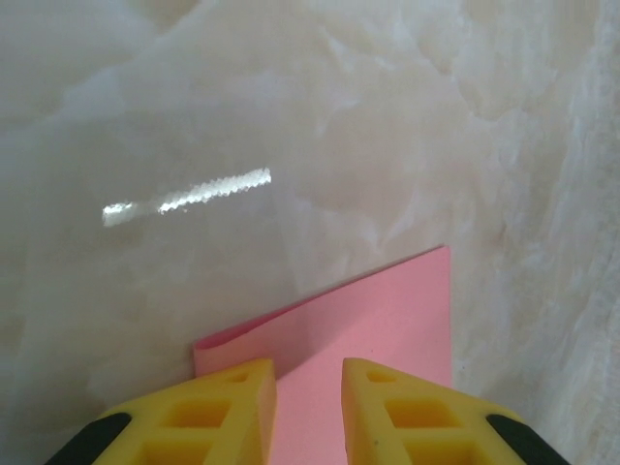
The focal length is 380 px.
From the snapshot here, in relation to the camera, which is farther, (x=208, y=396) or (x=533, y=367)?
(x=533, y=367)

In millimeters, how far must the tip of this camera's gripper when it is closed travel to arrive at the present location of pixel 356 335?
22

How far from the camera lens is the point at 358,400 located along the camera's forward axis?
0.229ft

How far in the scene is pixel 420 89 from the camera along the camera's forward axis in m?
0.116

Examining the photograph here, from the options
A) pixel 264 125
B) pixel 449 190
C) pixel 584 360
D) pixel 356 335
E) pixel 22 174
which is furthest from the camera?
pixel 584 360

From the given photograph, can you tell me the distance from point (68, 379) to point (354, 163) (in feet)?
0.264

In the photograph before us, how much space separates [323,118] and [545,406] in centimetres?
20.7

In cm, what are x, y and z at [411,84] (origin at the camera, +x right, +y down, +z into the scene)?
(3.2, -4.5, 11.3)

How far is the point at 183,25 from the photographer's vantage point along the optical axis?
73 millimetres

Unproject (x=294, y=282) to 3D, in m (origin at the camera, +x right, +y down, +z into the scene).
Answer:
(-0.002, 0.012, 0.096)

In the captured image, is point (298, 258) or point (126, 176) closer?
point (126, 176)

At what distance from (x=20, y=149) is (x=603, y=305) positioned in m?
0.309

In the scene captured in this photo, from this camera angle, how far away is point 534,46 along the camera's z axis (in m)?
0.155

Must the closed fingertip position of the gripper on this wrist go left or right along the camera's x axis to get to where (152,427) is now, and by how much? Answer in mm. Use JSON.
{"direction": "left", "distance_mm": 25}

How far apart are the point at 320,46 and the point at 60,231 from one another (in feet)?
0.230

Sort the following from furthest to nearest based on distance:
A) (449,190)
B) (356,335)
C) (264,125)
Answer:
(449,190)
(356,335)
(264,125)

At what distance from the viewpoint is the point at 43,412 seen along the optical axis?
6.6cm

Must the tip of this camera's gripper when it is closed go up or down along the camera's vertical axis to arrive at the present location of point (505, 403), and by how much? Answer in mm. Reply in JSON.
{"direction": "down", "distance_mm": 43}

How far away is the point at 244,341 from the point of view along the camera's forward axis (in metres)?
0.089

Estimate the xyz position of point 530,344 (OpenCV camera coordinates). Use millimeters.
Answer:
(111, 53, 184)

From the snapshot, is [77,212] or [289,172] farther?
[289,172]

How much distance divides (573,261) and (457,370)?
112 millimetres

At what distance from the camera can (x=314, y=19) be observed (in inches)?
3.56

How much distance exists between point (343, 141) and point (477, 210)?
0.071m

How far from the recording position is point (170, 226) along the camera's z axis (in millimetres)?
76

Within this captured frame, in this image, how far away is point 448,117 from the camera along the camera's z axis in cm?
12.6

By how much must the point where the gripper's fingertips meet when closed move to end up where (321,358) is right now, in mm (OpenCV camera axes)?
(4, -1, 9)
